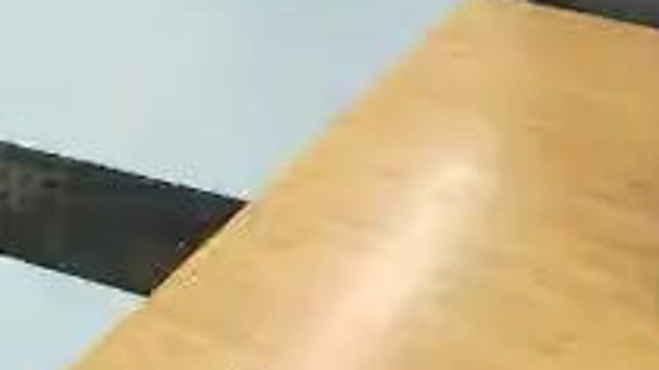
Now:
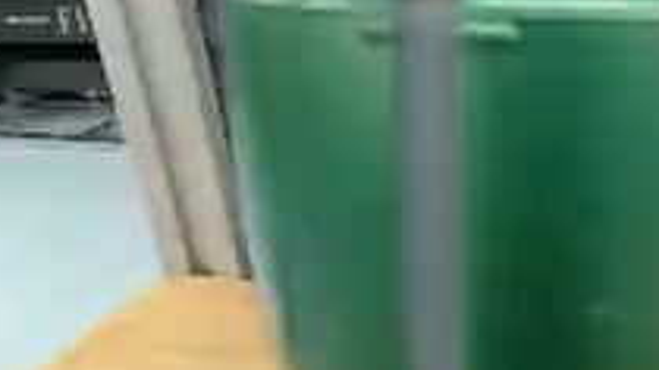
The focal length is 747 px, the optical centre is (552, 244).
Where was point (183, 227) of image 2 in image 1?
out of view
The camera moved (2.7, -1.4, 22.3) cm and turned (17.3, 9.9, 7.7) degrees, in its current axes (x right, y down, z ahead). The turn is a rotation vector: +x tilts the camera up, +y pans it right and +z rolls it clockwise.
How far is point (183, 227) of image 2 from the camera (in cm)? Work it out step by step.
Same point in image 1: out of view, so can't triangulate
Depth by eye ≈ 39.4 cm
